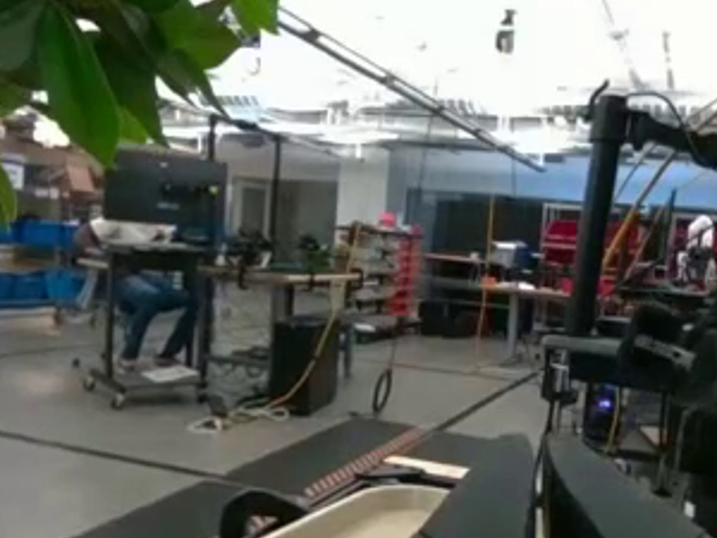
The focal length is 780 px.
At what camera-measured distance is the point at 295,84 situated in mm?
6409

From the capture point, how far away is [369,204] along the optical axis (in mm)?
6489

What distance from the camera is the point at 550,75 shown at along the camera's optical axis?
585.6 cm

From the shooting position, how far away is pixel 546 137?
6.040m

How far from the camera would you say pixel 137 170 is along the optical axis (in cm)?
566.4

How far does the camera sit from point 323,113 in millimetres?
6424

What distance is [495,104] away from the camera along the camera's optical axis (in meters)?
6.026

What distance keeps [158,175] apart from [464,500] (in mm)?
5831

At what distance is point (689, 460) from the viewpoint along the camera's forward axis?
708mm

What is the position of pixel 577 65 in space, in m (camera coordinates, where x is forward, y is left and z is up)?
(5.799, -1.654, 1.531)

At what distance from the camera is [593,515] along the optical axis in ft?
0.246

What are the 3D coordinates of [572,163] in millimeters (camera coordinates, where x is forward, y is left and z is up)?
(6114, -1717, 843)

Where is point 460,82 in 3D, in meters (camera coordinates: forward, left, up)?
(6.063, -0.800, 1.434)

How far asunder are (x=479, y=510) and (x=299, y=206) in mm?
6500
